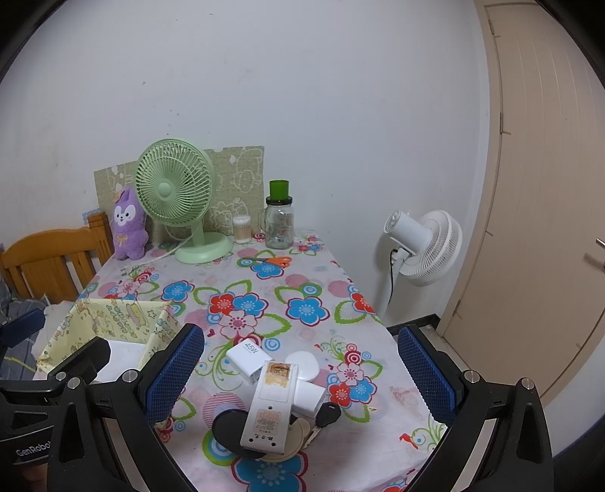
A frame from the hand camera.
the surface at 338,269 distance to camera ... 56.4 centimetres.
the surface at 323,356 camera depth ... 33.2 centimetres.
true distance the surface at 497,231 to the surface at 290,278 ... 102.4 centimetres.
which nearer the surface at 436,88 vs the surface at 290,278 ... The surface at 290,278.
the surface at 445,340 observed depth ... 119.2 centimetres.
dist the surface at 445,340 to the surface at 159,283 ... 150.3 centimetres.
